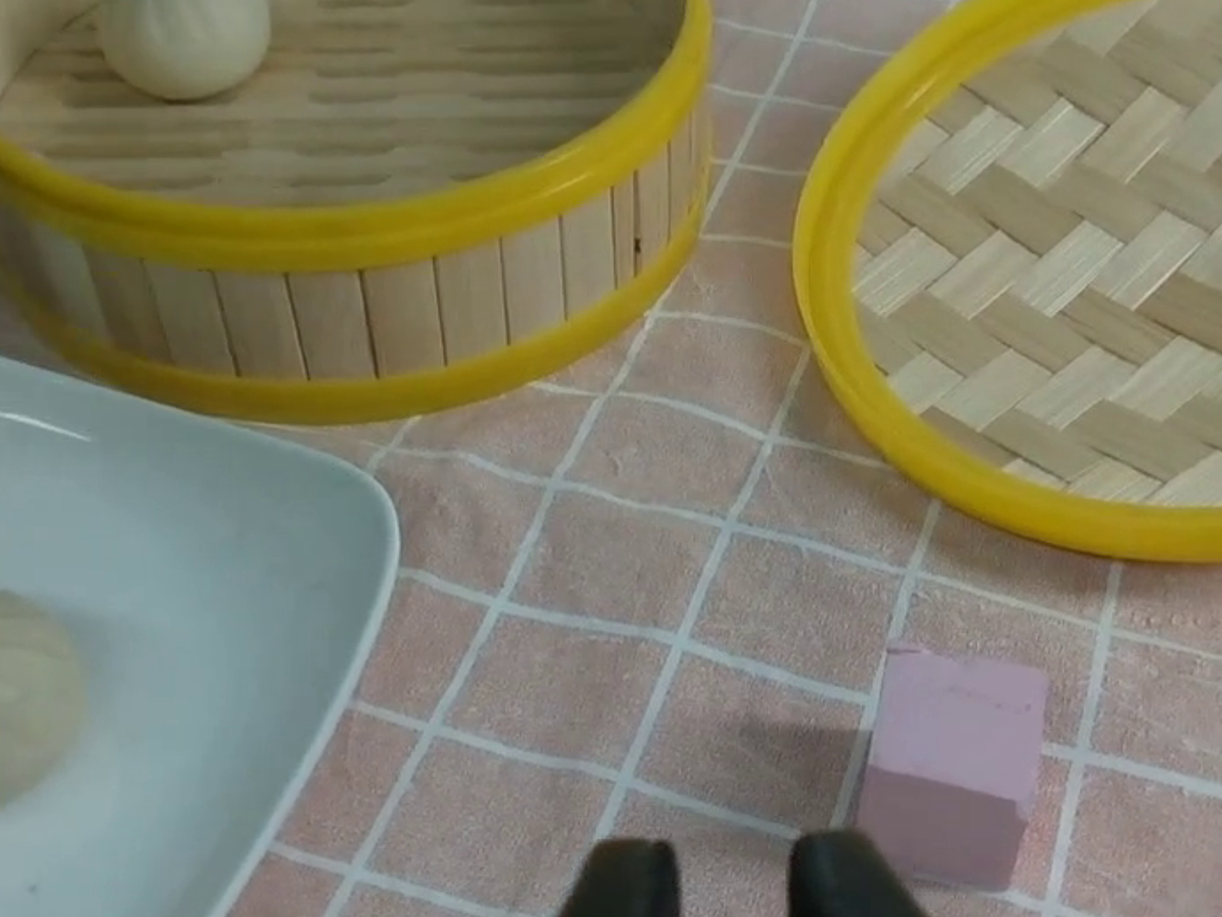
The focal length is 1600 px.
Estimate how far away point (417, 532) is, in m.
0.414
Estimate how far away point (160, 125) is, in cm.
48.9
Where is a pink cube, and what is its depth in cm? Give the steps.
Position in the image: (949, 790)
Edge pixels: (930, 878), (973, 660)
Apparent span = √((973 − 930)² + (878 − 660)²) = 222 px
True span ≈ 4.8 cm
Distance from the camera = focal length × true span ÷ apparent span = 1600 × 4.8 ÷ 222 = 34.6 cm
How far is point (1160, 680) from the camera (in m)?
0.381
